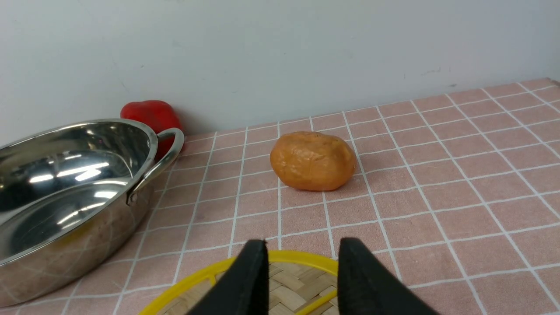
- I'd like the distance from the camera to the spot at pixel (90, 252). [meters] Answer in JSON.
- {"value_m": 0.330}
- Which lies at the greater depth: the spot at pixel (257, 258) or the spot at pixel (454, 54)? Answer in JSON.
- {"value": "spot at pixel (454, 54)"}
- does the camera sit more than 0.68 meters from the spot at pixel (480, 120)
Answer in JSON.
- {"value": false}
